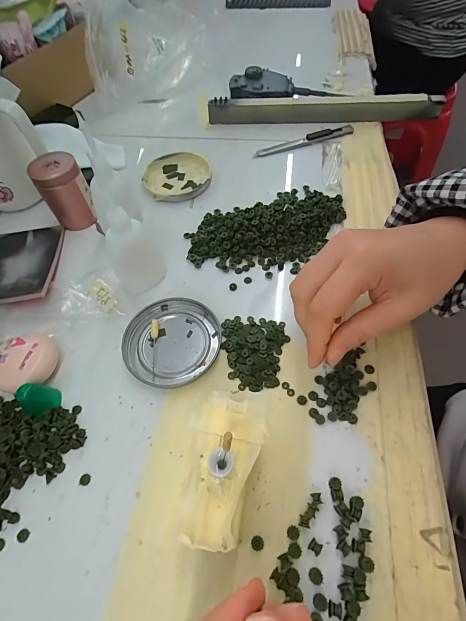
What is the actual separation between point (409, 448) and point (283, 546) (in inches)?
4.15

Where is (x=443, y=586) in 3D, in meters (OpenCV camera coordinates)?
(0.119, 0.156, 0.186)

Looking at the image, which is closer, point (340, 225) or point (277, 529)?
point (277, 529)

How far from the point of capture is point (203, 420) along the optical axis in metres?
0.209

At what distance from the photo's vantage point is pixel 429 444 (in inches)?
8.81

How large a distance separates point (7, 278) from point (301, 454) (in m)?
0.299

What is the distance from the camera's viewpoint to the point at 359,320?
216mm

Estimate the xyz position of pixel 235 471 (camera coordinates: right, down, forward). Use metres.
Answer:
(0.001, 0.095, 0.194)

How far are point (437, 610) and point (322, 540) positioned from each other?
6.7cm

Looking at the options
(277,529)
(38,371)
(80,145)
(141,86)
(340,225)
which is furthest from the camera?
(141,86)

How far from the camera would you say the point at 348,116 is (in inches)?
16.98

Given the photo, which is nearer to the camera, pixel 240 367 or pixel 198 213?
pixel 240 367

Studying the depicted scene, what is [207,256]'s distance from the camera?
0.320 metres

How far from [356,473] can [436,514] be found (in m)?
0.050

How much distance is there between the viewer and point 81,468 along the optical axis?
22.8 cm

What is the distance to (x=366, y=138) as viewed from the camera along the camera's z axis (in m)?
0.417

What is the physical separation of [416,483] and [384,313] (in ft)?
0.369

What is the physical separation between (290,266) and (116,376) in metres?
0.182

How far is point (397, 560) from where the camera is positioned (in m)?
0.193

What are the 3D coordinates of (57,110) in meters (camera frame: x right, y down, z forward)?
(-0.245, -0.279, 0.457)

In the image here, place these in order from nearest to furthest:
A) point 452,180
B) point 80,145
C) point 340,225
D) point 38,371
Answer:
point 452,180 → point 38,371 → point 340,225 → point 80,145

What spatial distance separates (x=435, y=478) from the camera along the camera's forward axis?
8.37 inches

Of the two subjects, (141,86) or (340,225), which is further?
(141,86)
